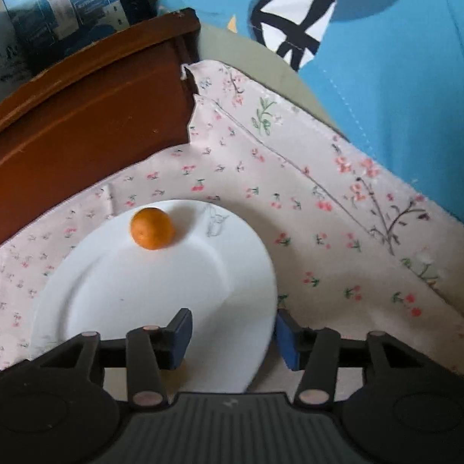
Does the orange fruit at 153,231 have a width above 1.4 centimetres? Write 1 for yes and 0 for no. 1
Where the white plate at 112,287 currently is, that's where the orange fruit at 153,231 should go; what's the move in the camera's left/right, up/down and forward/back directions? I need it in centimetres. 4 centimetres to the left, 5 centimetres down and 0 centimetres back
